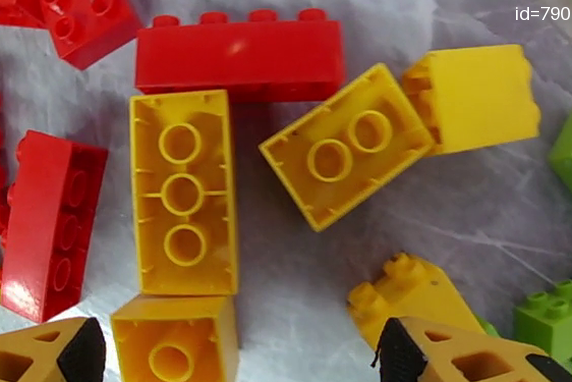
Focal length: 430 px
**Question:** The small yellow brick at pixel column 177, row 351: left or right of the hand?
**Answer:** left

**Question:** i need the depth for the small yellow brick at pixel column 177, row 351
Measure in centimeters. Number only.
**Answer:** 11.2

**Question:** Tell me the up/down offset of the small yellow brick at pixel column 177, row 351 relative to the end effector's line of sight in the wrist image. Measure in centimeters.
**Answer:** 2.4 down

